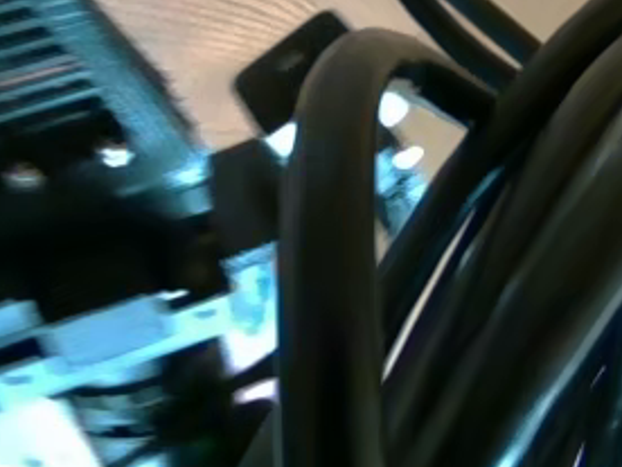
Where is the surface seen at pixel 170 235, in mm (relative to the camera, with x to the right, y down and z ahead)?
(-36, 0, 189)

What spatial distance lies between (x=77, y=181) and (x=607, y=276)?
140 millimetres

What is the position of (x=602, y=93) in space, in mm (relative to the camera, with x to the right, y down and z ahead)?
(33, -16, 81)

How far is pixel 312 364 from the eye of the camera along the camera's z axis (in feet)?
0.195

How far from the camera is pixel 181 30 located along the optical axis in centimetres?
50.4

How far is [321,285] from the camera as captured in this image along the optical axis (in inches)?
2.42

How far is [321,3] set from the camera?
58.8cm

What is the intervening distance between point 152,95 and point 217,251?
44mm

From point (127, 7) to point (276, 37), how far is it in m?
0.208

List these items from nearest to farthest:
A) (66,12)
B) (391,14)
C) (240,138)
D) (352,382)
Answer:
(352,382)
(66,12)
(391,14)
(240,138)

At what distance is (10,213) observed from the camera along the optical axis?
0.582 feet

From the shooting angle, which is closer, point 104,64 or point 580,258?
point 580,258

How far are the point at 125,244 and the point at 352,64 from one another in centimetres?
12.6

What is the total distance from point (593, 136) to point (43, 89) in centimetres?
12.9

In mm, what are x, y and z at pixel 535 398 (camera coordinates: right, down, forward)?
(21, 15, 69)

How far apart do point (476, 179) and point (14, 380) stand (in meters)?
0.134

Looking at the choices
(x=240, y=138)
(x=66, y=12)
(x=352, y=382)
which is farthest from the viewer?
(x=240, y=138)

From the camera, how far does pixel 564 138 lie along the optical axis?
0.080 metres

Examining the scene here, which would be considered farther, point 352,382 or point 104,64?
point 104,64

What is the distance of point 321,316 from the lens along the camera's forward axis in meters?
0.061

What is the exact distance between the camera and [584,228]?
0.235 ft

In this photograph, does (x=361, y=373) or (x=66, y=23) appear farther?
(x=66, y=23)

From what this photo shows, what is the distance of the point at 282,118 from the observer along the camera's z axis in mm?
212
